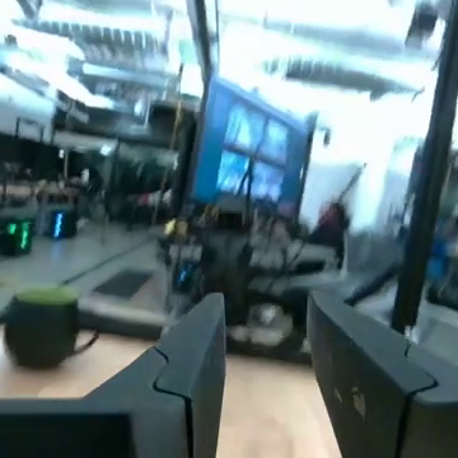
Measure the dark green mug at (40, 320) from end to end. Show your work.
Actual size ≈ 11.6 cm
Endpoints: (34, 287), (50, 368)
Size in pixels = √((50 - 34)² + (368 - 287)²) = 83 px
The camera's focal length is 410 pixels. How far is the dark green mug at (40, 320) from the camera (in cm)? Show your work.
Distance = focal length × actual size / size in pixels = 410 × 11.6 / 83 = 57.3 cm
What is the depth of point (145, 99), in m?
4.964
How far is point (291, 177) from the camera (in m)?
1.572
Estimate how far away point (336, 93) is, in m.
4.024
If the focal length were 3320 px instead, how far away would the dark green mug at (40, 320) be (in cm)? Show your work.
Distance = focal length × actual size / size in pixels = 3320 × 11.6 / 83 = 464.0 cm
